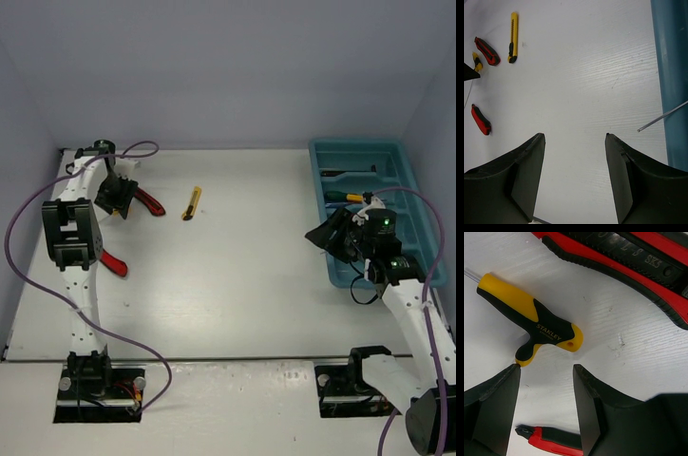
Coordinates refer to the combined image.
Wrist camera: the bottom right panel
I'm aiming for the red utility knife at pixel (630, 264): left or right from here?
Looks like right.

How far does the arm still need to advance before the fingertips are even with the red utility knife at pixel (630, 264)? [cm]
1.2 centimetres from the fingertips.

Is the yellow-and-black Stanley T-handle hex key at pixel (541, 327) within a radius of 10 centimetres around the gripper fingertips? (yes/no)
Yes

